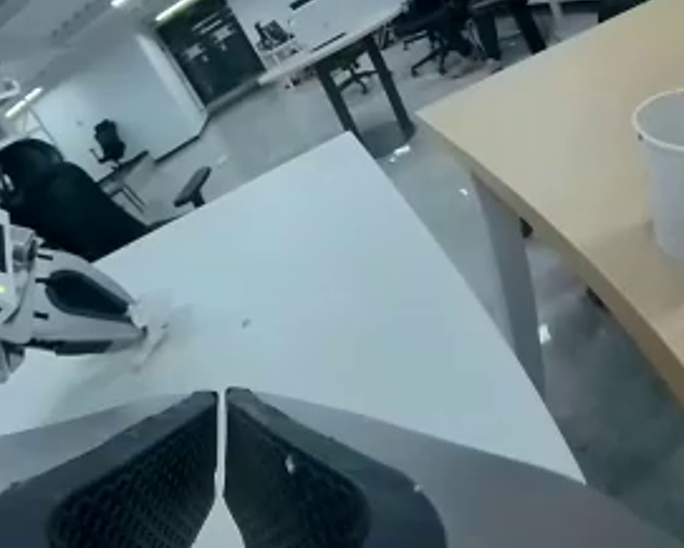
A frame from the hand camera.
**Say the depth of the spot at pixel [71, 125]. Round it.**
Estimated at 12 ft.

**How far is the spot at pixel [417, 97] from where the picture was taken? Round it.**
It's about 9 ft away.

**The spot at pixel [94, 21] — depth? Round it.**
Estimated at 11 ft.

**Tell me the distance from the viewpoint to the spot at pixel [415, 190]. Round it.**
Approximately 6 ft.

